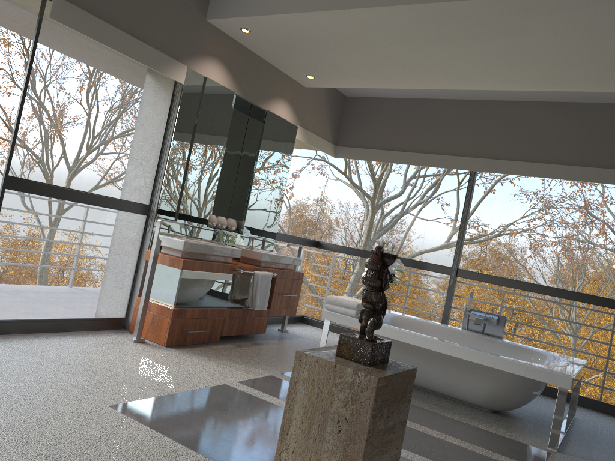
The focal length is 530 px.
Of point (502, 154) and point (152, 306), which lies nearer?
point (152, 306)

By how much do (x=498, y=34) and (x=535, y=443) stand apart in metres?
2.88

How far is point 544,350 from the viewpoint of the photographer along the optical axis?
4751mm

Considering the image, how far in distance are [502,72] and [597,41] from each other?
0.94 meters

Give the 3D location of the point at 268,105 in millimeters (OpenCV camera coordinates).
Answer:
(-409, -1258, 5616)

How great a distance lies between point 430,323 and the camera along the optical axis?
525 centimetres

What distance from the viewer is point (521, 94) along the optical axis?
5587 mm

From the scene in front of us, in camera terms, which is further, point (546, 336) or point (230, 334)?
point (546, 336)

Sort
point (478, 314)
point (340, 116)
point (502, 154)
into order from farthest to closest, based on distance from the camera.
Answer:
point (340, 116), point (502, 154), point (478, 314)

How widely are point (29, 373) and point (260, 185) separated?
3.11 m

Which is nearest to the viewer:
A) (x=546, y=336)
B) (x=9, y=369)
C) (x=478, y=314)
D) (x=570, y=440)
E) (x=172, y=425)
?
(x=172, y=425)

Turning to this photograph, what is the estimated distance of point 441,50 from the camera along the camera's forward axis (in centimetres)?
434

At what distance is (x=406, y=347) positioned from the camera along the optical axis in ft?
14.3

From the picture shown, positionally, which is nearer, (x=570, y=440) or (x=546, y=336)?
(x=570, y=440)

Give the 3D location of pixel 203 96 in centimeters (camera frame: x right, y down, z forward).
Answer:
(-93, -115, 477)

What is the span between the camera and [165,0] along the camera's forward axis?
430 centimetres

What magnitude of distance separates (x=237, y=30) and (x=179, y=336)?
8.96 feet

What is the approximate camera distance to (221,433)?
2707mm

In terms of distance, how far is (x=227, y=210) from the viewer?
18.5ft

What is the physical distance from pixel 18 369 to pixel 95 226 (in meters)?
2.77

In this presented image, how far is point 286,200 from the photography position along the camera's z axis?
8.23 metres

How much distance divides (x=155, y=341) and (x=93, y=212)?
6.51ft

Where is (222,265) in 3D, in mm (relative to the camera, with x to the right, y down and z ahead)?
(-742, 348, 4651)
